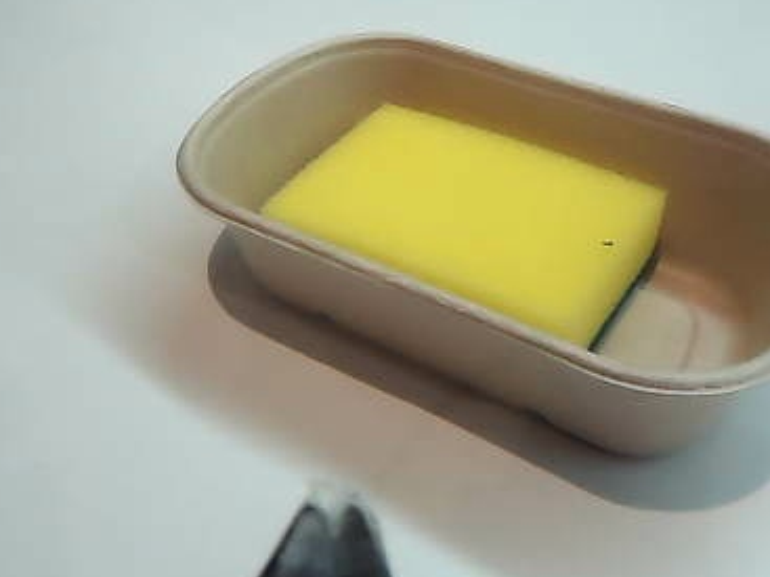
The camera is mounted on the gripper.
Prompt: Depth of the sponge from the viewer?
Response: About 267 mm.

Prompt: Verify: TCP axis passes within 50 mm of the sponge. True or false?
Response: false

